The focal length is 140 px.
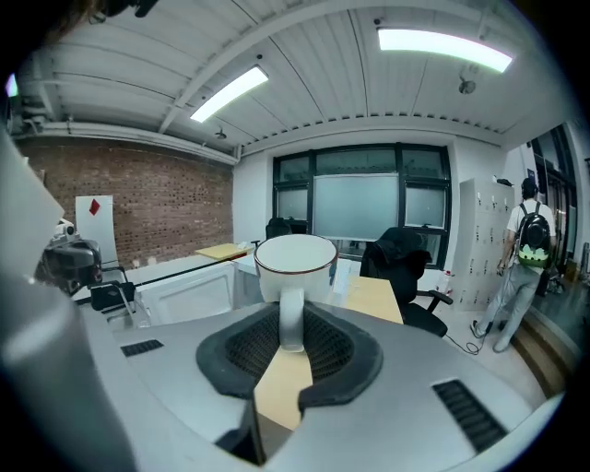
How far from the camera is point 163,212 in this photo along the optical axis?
207.6 cm

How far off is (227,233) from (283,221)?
1768 millimetres

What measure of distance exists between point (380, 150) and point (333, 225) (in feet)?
5.803

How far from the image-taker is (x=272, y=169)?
10.328 ft

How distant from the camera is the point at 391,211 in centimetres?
223.5

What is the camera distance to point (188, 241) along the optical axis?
259.3 centimetres

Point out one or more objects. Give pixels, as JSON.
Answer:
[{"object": "cup", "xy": [295, 262]}]

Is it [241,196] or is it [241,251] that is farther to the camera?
[241,196]

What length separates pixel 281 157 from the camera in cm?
312.3

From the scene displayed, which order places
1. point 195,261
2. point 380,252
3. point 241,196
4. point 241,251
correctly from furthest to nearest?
point 241,196 > point 195,261 > point 241,251 > point 380,252

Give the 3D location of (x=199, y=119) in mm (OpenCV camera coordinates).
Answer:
(-1272, -1566, 1363)

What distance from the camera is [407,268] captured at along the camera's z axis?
1002 millimetres

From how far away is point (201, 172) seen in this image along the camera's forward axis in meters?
2.677

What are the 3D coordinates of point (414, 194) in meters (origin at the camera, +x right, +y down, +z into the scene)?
(2.180, -0.718, 1.986)

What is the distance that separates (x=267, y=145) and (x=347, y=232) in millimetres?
2549

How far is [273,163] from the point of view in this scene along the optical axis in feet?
10.349

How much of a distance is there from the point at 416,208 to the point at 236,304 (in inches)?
116.14

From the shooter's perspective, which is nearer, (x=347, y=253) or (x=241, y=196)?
(x=347, y=253)
